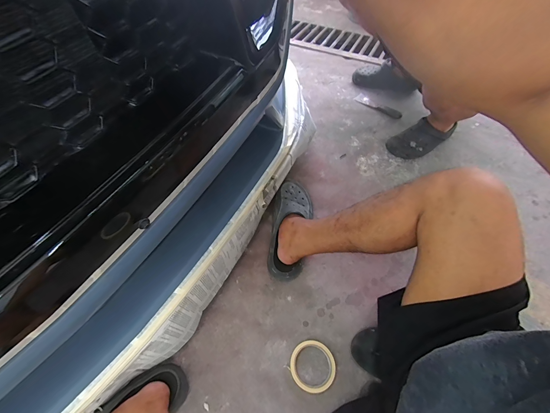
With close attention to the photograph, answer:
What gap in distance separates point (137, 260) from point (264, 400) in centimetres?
42.2

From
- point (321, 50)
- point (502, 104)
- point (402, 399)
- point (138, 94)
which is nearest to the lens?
point (502, 104)

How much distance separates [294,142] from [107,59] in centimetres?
49.8

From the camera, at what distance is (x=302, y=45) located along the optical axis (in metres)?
1.314

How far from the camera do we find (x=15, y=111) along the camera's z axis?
0.211 meters

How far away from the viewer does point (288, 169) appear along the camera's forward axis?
71.6 centimetres

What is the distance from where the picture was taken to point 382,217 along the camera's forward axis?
0.489 meters

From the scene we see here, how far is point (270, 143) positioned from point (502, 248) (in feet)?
1.583

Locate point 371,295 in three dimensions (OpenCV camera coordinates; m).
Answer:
(0.245, 0.226, 0.650)

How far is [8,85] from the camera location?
0.196m

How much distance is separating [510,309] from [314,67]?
1.136m

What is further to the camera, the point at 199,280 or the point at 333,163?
the point at 333,163

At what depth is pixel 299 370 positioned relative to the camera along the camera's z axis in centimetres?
56.5

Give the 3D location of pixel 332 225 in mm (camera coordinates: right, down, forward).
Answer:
(127, 41, 566)

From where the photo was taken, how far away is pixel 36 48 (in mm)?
199

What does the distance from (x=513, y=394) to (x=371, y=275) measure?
17.49 inches

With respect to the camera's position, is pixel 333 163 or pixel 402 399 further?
pixel 333 163

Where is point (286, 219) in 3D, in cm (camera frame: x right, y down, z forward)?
(3.0, 3.2, 65.1)

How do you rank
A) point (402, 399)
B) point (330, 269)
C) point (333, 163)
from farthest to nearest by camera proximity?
1. point (333, 163)
2. point (330, 269)
3. point (402, 399)

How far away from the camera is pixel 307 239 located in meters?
0.600

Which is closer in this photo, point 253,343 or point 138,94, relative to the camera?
point 138,94

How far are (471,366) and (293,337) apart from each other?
0.390 metres

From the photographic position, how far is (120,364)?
1.353 ft
